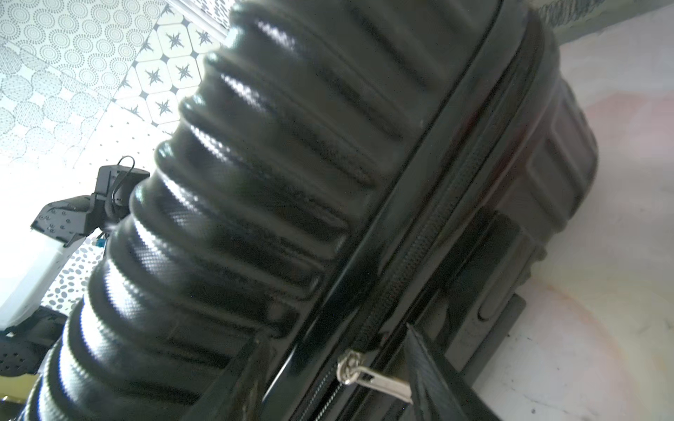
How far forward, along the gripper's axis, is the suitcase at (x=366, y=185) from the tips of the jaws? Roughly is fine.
2cm from the fingertips.

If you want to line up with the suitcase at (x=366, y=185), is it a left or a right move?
Right.

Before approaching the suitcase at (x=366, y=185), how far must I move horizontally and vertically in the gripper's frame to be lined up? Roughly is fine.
It's 1cm to the right and 6cm up.

